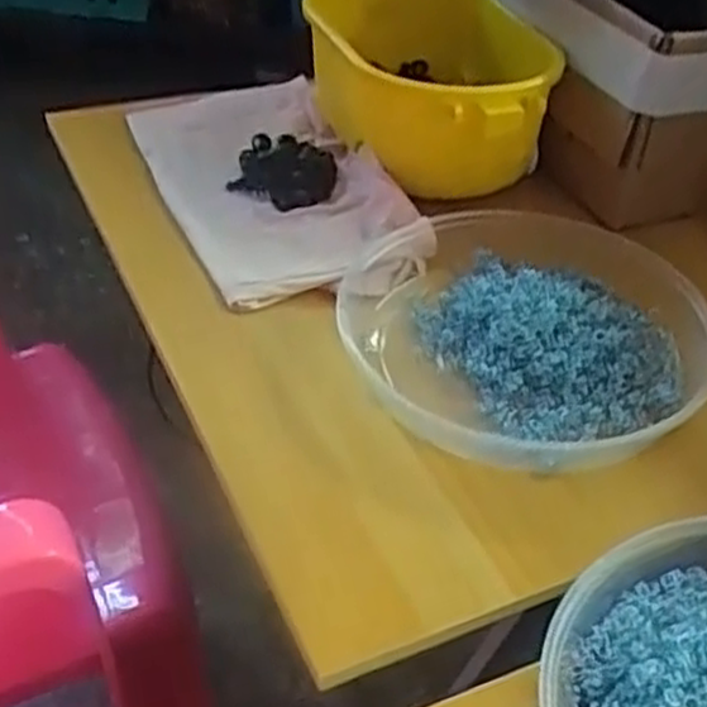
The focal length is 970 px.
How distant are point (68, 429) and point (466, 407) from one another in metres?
0.445

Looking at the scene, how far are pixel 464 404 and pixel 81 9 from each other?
56.16 inches

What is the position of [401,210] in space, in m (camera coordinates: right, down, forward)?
(0.035, -0.102, 0.699)

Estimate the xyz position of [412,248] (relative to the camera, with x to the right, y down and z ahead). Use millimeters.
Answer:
(41, -71, 659)

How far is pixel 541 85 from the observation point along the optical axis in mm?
692

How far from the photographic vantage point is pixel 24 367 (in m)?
0.898

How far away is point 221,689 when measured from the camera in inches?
39.22

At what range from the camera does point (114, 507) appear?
89.4 cm

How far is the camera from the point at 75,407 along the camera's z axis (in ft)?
2.909

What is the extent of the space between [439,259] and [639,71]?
0.189 meters

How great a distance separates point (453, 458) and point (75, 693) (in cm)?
58.7

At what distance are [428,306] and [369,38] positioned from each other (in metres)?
0.285

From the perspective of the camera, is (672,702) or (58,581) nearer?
(672,702)

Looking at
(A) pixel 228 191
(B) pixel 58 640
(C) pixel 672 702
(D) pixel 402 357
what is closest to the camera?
(C) pixel 672 702

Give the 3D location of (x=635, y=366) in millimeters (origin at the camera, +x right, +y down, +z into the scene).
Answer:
(175, 8, 589)

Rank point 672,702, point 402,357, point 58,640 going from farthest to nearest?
point 58,640, point 402,357, point 672,702

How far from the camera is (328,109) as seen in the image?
0.787m

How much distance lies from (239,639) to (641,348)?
600 millimetres

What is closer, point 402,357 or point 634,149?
point 402,357

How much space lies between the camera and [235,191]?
28.73 inches

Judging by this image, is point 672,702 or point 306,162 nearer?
point 672,702

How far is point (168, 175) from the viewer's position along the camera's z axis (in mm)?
782

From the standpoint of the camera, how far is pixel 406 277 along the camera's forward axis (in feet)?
2.163
